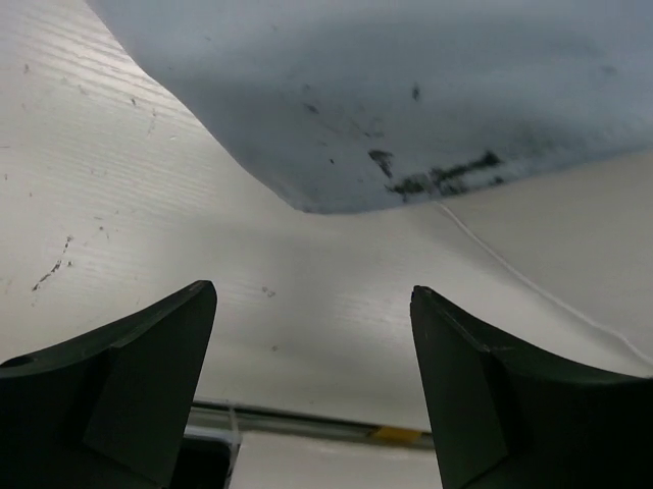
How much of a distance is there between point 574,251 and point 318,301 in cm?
19.0

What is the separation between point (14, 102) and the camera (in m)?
0.198

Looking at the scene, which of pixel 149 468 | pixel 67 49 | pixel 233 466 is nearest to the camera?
pixel 149 468

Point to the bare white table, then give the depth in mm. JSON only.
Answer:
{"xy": [122, 204], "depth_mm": 223}

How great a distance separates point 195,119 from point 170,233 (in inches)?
2.65

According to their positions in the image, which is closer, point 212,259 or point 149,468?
point 149,468

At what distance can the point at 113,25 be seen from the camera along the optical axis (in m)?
0.196

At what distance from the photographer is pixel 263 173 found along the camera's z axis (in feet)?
0.768

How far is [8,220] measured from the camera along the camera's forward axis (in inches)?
8.45

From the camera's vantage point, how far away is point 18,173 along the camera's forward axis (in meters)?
0.209

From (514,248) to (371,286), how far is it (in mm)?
105

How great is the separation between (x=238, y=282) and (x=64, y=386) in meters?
0.184

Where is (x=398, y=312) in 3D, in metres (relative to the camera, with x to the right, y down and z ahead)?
(0.048, 0.044, 0.274)

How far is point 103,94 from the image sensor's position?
0.204 m

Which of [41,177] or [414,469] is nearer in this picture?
[41,177]

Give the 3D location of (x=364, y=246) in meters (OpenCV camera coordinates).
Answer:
(0.023, -0.002, 0.256)

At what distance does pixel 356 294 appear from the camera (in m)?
0.265

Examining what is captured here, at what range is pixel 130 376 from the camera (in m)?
0.086
